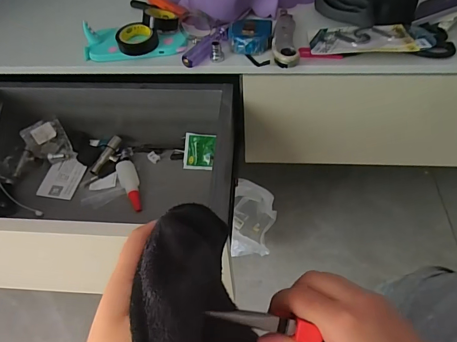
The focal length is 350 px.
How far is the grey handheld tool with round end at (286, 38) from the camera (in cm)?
56.1
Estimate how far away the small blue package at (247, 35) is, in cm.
56.3
